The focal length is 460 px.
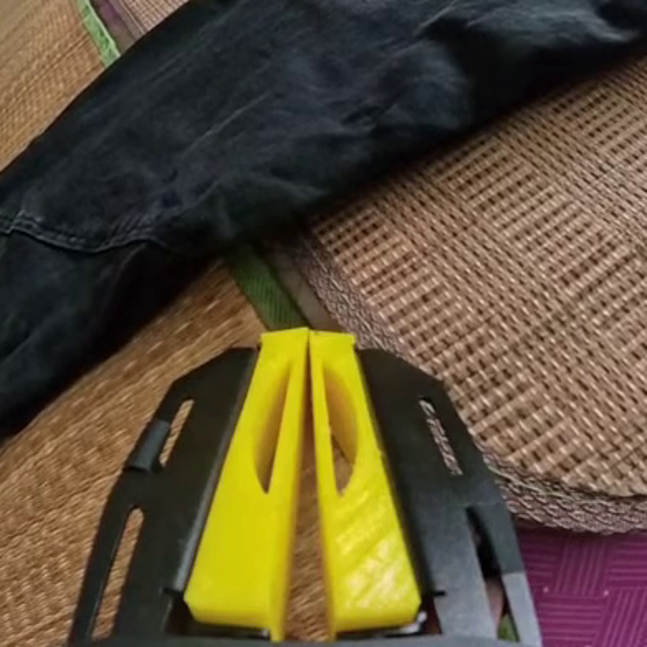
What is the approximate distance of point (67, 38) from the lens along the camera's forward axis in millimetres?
453

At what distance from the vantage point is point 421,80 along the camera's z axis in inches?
8.68

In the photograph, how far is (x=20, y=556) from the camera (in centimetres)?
20.1

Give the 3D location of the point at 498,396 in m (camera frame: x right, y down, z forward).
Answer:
(0.066, 0.027, 0.167)

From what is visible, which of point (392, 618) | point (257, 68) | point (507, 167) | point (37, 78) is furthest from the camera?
point (37, 78)

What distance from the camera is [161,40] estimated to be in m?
0.336

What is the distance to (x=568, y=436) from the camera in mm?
152

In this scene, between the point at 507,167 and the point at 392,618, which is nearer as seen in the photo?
the point at 392,618

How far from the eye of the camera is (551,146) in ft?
0.663

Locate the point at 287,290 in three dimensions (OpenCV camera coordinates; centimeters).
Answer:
(-1.7, -1.6, 21.9)

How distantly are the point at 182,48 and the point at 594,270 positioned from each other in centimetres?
32.9

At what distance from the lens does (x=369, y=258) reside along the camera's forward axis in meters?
0.212

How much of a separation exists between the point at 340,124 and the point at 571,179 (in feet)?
0.383

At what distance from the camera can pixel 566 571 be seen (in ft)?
0.478

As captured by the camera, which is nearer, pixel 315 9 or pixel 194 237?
pixel 194 237

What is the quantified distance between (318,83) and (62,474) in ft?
0.853

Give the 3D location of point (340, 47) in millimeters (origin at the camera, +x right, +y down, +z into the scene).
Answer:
(11, -174, 264)

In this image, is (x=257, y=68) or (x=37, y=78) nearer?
(x=257, y=68)

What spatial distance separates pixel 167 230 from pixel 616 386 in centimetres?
20.7

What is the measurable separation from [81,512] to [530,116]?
0.983 ft

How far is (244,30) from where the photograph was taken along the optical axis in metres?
0.307

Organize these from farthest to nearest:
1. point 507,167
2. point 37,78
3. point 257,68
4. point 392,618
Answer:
point 37,78
point 257,68
point 507,167
point 392,618

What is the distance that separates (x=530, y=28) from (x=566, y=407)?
7.73 inches
